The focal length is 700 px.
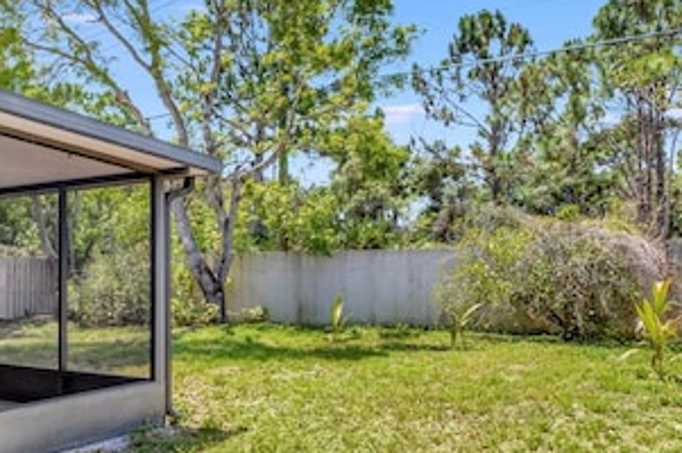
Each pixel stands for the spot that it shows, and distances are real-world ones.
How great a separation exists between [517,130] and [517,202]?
7.27 feet

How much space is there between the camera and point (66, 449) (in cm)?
523

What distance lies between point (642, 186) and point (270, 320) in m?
9.00

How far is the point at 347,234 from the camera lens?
50.9 ft

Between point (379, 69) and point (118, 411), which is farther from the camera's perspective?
point (379, 69)

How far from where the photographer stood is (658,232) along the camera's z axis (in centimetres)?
1452

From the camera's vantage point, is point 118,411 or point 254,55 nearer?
point 118,411

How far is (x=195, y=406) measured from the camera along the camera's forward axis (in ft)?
22.4

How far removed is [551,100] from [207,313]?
11763mm

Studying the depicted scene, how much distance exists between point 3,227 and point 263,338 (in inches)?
248

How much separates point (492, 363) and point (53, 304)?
546cm

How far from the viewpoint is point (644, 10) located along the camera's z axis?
1754 cm

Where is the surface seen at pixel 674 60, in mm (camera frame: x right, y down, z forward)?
(6780, -3404, 15308)

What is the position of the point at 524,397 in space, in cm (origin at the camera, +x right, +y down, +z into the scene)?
(179, 171, 712)

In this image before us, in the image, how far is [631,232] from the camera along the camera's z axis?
11534 mm

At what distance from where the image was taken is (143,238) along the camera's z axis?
7.05 metres

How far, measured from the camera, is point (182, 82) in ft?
46.0

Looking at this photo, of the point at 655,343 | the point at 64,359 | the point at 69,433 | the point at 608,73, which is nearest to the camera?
the point at 69,433

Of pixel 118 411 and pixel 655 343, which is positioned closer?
pixel 118 411

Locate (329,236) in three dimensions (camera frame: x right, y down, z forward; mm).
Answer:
(-282, 225, 14733)

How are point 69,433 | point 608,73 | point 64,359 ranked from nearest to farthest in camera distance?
point 69,433, point 64,359, point 608,73

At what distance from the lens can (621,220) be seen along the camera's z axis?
39.4 ft

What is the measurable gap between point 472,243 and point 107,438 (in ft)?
26.6
